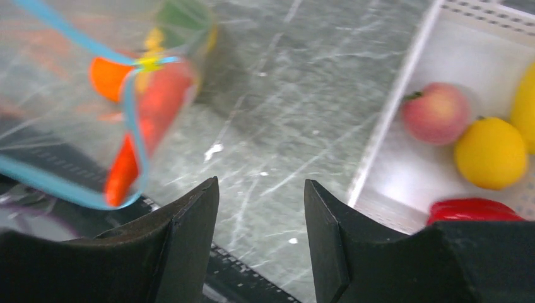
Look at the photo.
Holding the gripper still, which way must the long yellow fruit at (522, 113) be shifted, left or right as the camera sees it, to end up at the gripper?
Left
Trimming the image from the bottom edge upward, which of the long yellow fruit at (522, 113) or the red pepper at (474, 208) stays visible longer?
The long yellow fruit
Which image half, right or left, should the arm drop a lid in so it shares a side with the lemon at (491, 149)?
Right
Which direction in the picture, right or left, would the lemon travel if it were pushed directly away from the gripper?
Right
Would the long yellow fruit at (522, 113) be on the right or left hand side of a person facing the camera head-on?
Left
